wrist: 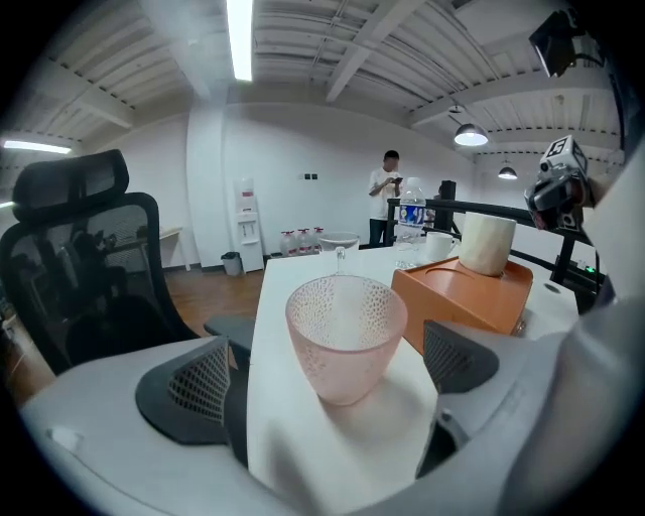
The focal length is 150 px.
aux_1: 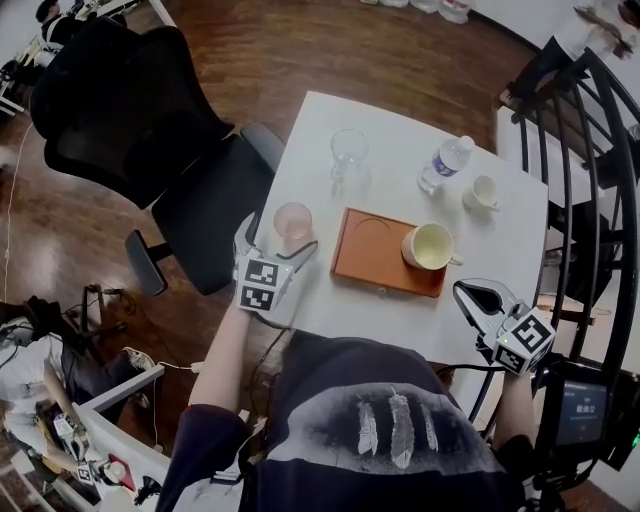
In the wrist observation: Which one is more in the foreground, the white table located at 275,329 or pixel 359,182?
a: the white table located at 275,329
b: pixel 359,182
a
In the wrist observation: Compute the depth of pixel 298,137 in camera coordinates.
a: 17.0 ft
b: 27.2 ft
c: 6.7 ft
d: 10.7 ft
c
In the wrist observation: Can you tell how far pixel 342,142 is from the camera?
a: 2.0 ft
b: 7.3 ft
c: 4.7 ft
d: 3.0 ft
b
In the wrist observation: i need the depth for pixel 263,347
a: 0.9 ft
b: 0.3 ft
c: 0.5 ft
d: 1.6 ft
c
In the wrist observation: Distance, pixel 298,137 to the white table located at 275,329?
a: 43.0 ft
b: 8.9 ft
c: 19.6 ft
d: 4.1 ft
b
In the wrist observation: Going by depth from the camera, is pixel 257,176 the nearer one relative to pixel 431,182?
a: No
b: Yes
b
